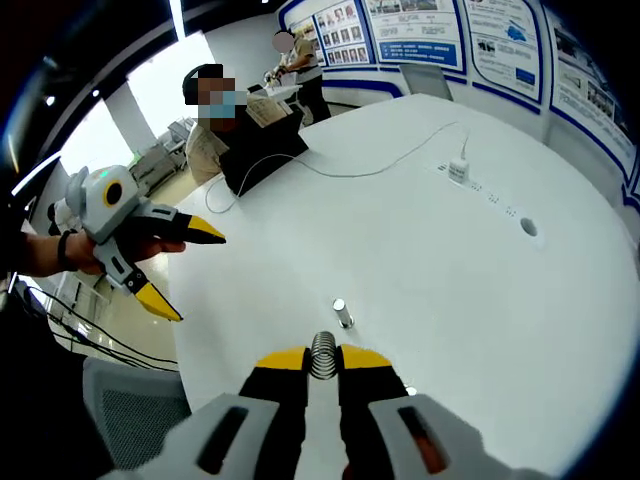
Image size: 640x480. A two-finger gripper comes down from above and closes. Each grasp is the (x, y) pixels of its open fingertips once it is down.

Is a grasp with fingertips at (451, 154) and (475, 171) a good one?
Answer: Yes

